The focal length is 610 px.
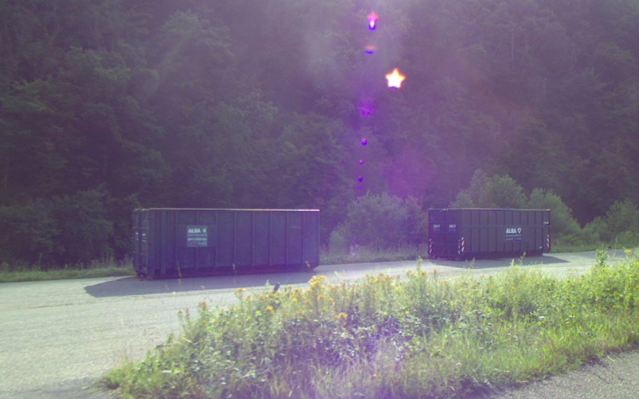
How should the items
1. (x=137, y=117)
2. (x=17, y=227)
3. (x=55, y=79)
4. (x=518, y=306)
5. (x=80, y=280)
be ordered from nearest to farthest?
1. (x=518, y=306)
2. (x=80, y=280)
3. (x=17, y=227)
4. (x=55, y=79)
5. (x=137, y=117)

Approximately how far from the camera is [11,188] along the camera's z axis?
223 feet

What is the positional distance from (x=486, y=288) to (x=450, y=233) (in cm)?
2422

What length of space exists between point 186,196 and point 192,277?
53.5 m

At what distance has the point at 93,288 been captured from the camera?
20.0m

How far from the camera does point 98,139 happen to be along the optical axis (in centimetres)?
8072

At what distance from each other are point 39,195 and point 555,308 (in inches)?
2806

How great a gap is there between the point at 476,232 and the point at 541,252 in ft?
19.9

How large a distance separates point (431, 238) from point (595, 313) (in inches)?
999

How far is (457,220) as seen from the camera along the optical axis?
1210 inches

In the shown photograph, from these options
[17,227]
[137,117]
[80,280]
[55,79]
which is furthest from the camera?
[137,117]

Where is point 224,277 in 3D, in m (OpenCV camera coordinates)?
(-3.51, 2.80, 22.89)

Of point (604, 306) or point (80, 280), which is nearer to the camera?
point (604, 306)

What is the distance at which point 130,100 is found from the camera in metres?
71.1

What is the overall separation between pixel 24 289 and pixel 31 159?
51.1 meters

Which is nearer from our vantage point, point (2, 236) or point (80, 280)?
point (80, 280)

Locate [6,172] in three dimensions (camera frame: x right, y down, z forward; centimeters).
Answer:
(-3381, -279, 6866)

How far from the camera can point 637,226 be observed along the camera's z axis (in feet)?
181

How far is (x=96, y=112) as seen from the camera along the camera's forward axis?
228 ft

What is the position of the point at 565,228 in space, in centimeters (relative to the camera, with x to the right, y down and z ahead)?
(2132, 248, 5202)

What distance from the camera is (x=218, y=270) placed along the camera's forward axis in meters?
24.3

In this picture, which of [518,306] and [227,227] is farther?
[227,227]

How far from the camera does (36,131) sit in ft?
220
